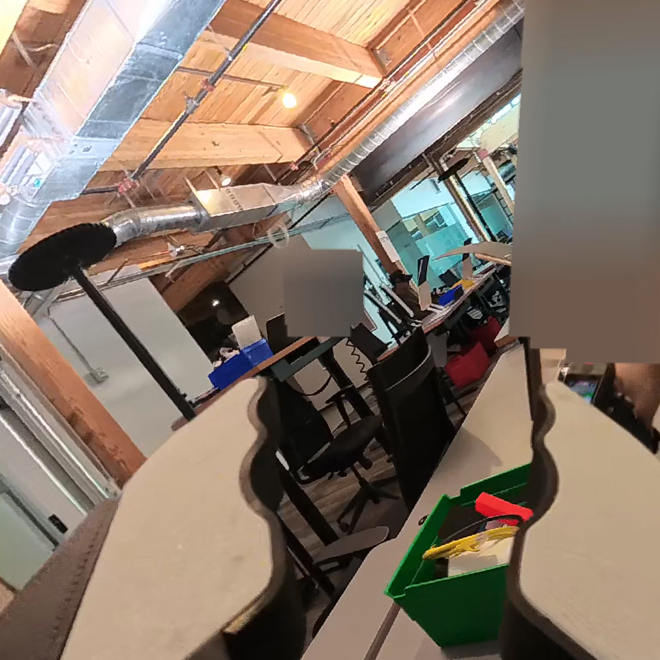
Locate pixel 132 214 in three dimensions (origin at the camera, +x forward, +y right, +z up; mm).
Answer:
(4705, -1480, 811)

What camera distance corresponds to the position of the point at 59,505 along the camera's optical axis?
403.0 centimetres

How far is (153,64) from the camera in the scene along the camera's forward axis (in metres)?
2.883

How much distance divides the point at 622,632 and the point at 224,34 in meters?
4.356

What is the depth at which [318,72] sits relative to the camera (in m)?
5.126

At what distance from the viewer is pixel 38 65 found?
3623 mm

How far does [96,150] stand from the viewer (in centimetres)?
323.4

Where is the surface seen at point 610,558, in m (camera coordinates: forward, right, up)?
(0.067, 0.042, -0.034)

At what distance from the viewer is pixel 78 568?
7.7 centimetres

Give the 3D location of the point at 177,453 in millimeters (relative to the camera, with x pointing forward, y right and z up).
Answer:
(101, -27, -25)

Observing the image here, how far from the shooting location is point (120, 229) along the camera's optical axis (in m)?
4.595

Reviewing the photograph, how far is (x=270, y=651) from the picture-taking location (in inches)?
2.61

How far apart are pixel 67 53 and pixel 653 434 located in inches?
121.28

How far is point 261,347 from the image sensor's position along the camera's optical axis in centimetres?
273.5
